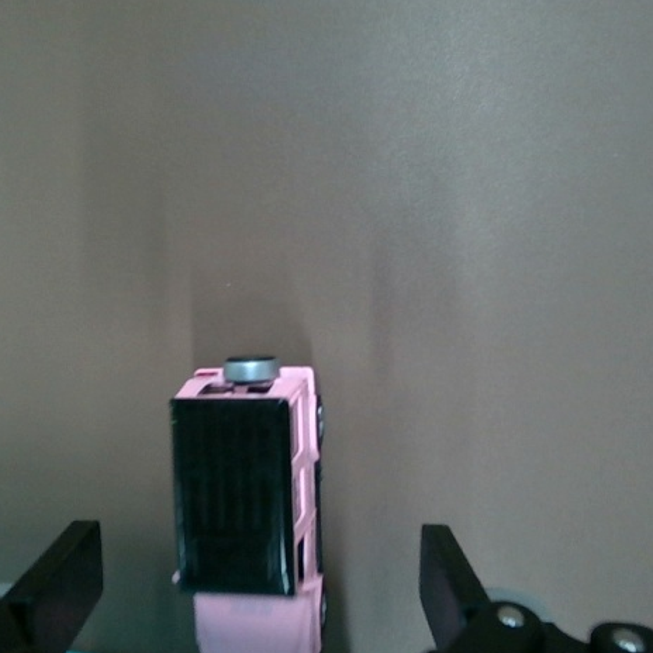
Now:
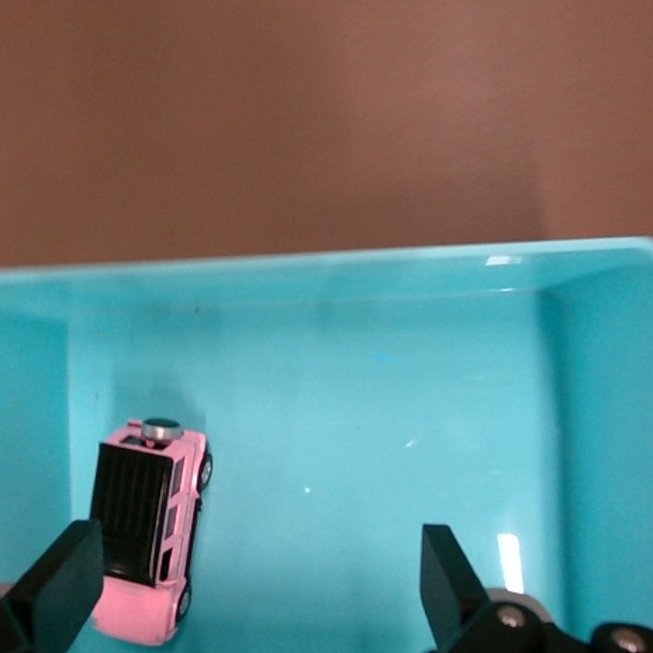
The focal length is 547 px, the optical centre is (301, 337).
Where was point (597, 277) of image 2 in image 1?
out of view
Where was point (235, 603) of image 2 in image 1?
out of view
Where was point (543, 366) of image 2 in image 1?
out of view
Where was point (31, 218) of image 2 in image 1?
out of view
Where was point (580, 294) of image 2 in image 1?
out of view
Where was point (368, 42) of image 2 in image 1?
[138, 369]
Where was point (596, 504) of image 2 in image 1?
out of view
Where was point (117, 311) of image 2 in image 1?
out of view
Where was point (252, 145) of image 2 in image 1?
out of view
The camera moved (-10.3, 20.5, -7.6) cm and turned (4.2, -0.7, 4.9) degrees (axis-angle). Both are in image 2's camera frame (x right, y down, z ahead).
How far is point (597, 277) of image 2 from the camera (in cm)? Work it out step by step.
Match in image 1: out of view, so can't triangulate
Estimated depth ≈ 25.5 cm
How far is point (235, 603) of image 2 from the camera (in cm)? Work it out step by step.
Match in image 1: out of view, so can't triangulate
Estimated depth ≈ 31.3 cm
